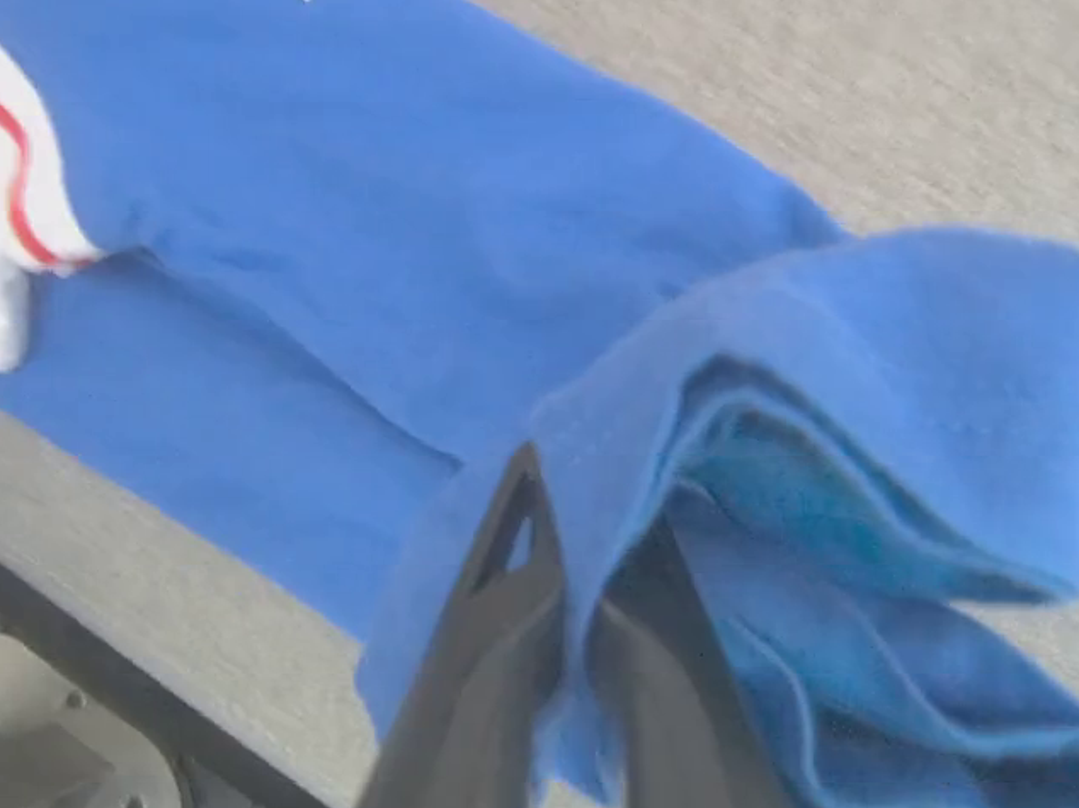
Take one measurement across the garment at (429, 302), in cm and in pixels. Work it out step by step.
Real span ≈ 15.1 cm
Edge pixels: (296, 594), (545, 48)
Span in pixels = √((545 − 296)² + (594 − 48)²) = 600 px
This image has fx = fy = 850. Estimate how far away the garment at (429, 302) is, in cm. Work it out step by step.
Distance = focal length × real span ÷ span in pixels = 850 × 15.1 ÷ 600 = 21.4 cm
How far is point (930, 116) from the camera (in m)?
0.198
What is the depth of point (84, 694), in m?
0.440
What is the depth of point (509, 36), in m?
0.200
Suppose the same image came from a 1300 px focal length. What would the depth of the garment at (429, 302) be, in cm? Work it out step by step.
Distance = focal length × real span ÷ span in pixels = 1300 × 15.1 ÷ 600 = 32.7 cm
